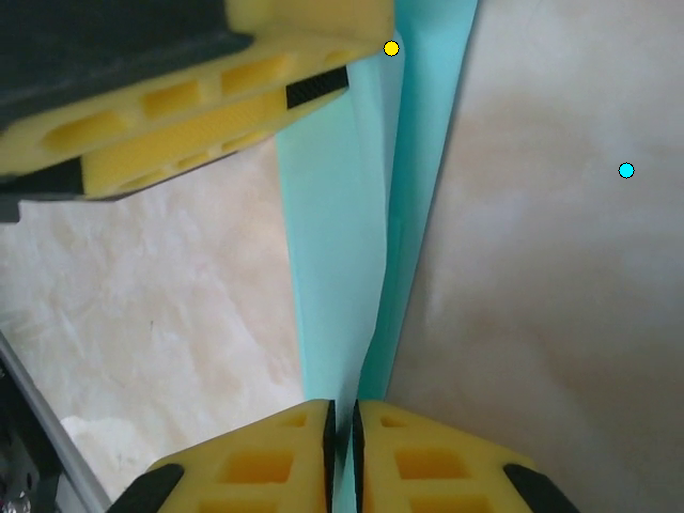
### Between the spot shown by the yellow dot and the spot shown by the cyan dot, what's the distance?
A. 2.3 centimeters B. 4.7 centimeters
B

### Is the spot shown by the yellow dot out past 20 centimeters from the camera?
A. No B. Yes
A

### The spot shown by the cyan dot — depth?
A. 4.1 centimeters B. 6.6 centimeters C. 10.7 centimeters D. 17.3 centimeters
B

